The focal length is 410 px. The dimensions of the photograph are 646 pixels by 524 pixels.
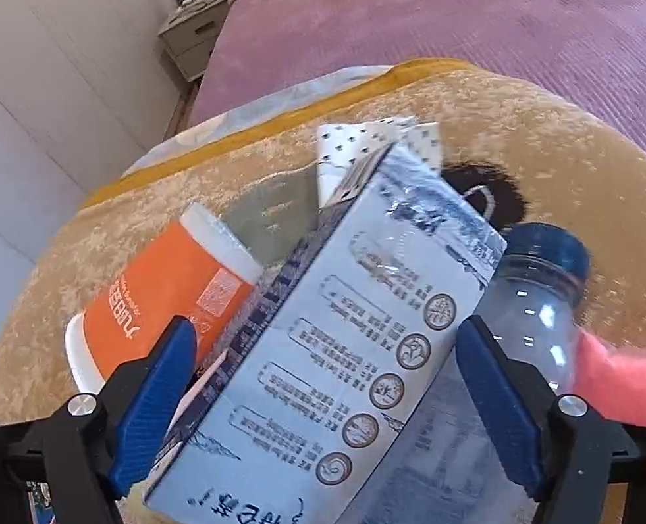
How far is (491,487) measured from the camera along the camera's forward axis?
96mm

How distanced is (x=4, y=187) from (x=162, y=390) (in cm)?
121.7

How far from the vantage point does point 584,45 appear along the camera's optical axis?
19.08 inches

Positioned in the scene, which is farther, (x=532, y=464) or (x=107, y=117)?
(x=107, y=117)

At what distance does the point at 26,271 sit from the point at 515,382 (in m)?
1.241

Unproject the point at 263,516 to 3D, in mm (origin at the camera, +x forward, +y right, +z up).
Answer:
(92, -16, -68)

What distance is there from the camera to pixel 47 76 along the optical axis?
107.0 centimetres

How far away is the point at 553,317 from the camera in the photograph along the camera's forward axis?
12.1 centimetres

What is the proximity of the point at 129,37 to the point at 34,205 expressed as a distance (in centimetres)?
105.3

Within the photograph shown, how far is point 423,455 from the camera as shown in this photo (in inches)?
4.22

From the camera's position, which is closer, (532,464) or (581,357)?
(532,464)

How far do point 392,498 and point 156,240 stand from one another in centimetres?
16.7

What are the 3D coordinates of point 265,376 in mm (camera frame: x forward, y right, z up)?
(97, -14, -28)

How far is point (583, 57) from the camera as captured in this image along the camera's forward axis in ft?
1.552

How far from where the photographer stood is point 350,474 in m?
0.100

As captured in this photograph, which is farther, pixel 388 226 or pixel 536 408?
pixel 388 226

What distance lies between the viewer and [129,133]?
1.517m
